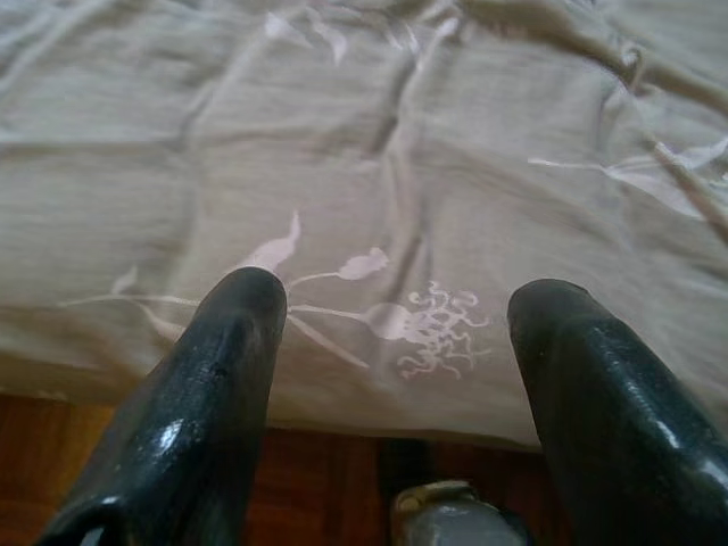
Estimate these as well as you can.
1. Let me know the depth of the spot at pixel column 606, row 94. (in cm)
Approximately 31.8 cm.
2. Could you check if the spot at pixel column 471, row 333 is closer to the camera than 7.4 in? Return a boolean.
False
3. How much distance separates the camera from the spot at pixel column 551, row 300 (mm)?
Approximately 91 mm.
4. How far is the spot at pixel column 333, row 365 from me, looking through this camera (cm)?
Approximately 28.6 cm.
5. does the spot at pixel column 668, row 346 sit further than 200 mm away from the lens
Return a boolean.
True
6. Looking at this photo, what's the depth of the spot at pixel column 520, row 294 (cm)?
Approximately 10.4 cm.
